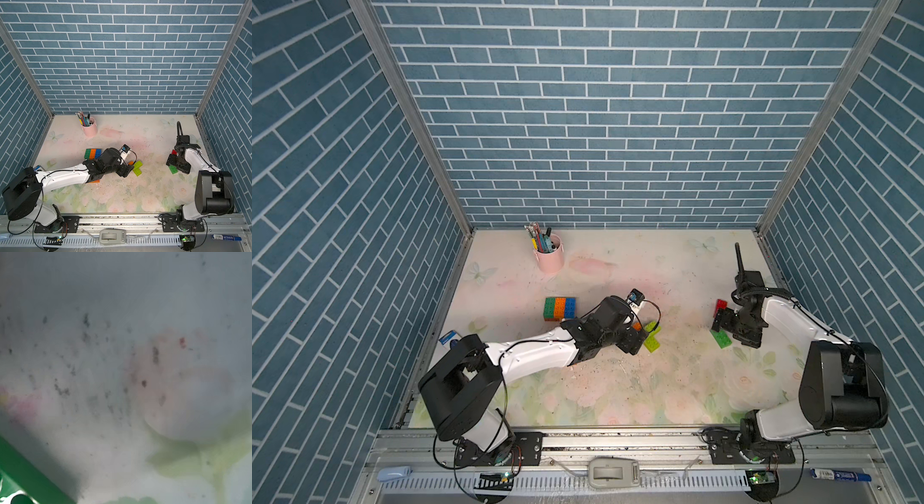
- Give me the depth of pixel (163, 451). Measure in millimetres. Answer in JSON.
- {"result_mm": 124}
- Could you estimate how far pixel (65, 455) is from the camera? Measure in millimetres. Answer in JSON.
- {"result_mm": 116}
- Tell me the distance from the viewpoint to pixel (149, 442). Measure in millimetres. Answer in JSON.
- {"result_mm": 122}
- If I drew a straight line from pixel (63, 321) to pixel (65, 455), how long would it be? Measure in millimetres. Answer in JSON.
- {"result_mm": 50}
